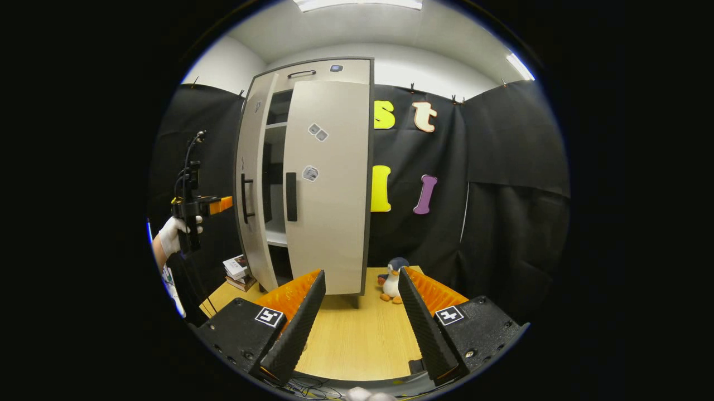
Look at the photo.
farther from lens, the spot at pixel 319,331 or the spot at pixel 459,173:
The spot at pixel 459,173
depth at the spot at pixel 248,298:
56.9 cm
deeper object, the spot at pixel 435,311 vs the spot at pixel 361,216:
The spot at pixel 361,216
direct distance the spot at pixel 319,331–the spot at pixel 435,311:
60.8 cm
closer: the spot at pixel 304,181 or the spot at pixel 377,175:
The spot at pixel 304,181
